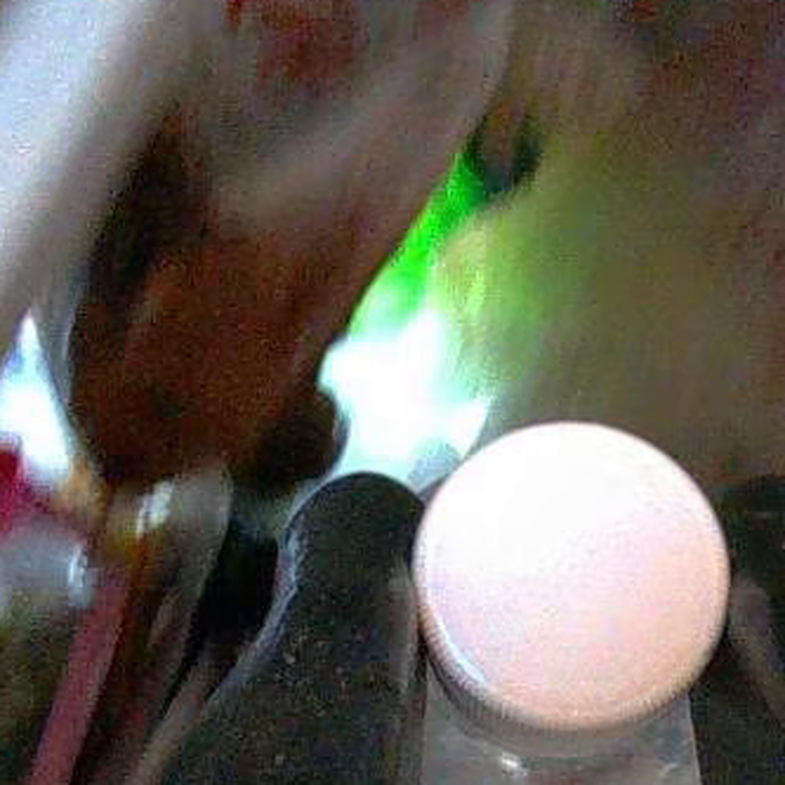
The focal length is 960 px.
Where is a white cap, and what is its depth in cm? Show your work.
Position in the image: (569, 550)
Edge pixels: (439, 668), (701, 493)
Size in the image = √((701 - 439)² + (668 - 493)²) = 315 px
True size ≈ 2.8 cm
Depth = focal length · true size / size in the image = 960 · 2.8 / 315 = 8.5 cm
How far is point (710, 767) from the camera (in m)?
0.085
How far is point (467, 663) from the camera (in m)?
0.079
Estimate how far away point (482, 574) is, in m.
0.081
